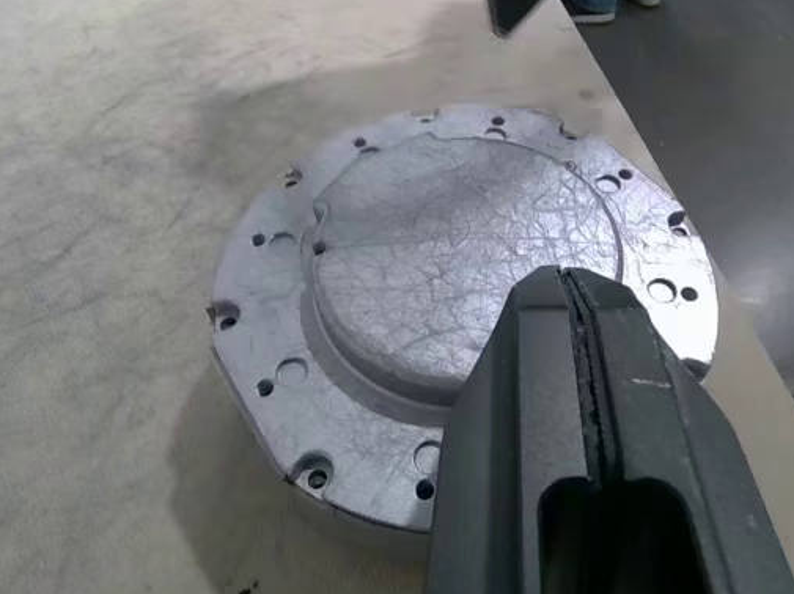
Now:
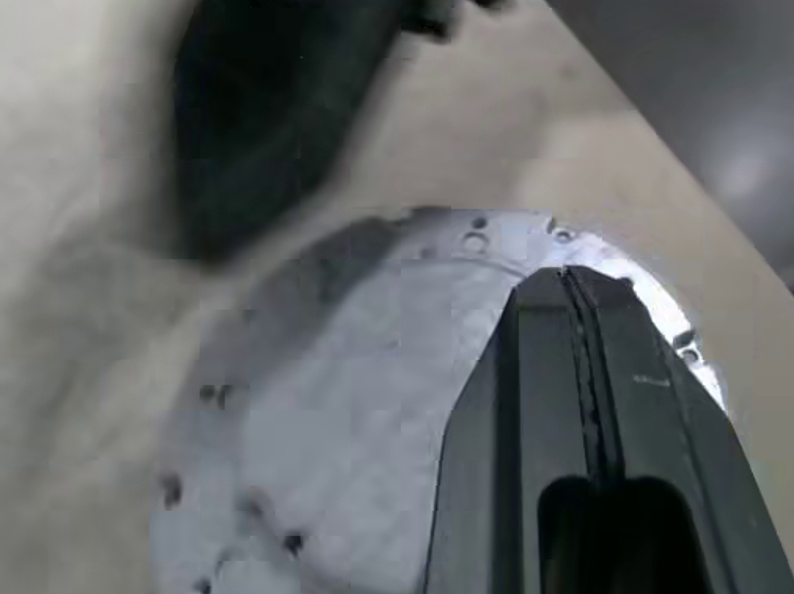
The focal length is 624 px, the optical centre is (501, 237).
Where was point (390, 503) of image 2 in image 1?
hidden
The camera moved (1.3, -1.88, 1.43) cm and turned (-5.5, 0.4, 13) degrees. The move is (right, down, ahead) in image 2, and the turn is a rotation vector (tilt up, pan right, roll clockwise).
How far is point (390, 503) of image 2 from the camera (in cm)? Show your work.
Match in image 1: hidden, so can't triangulate
Depth by eye ≈ 9.6 cm
